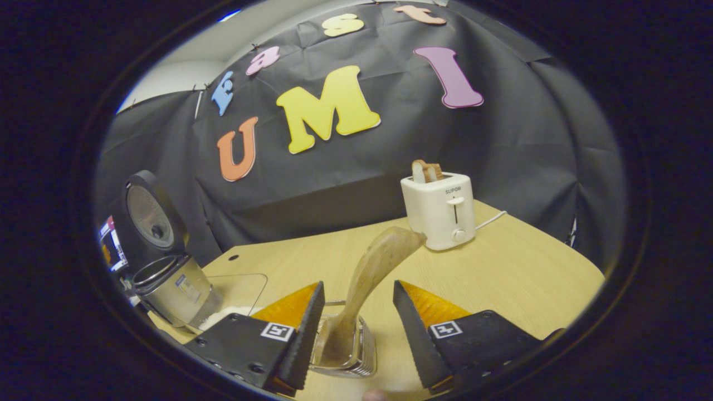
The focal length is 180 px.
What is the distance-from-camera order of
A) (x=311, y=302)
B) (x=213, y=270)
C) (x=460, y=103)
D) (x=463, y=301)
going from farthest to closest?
(x=213, y=270), (x=460, y=103), (x=463, y=301), (x=311, y=302)

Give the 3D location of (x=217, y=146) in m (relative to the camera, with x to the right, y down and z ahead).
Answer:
(-0.747, -0.435, 0.714)

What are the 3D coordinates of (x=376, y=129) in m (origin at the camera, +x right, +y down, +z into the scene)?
(0.067, -0.299, 0.492)

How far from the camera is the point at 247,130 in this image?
2.077 feet

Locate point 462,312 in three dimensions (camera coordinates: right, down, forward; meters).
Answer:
(0.066, 0.066, 0.083)

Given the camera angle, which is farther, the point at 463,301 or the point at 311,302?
the point at 463,301

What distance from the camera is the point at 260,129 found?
0.613 metres

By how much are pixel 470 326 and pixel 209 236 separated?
1.340 meters

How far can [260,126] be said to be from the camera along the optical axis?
23.94 inches

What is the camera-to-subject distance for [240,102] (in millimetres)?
600

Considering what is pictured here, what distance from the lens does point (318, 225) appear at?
68.8 cm

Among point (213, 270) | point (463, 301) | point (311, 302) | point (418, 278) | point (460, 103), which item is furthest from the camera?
point (213, 270)

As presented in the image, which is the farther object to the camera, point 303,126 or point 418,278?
point 303,126

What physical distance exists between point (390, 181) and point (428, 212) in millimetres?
240

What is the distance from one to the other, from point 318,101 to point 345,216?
478 mm

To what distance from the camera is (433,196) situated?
1.081ft

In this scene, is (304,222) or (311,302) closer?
(311,302)

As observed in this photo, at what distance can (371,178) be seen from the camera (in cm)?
55.7

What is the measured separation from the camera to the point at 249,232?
0.806 m

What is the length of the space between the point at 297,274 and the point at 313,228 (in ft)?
0.949

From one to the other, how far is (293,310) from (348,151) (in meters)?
0.538

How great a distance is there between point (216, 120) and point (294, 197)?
31.01 inches

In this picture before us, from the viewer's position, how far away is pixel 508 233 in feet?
1.064
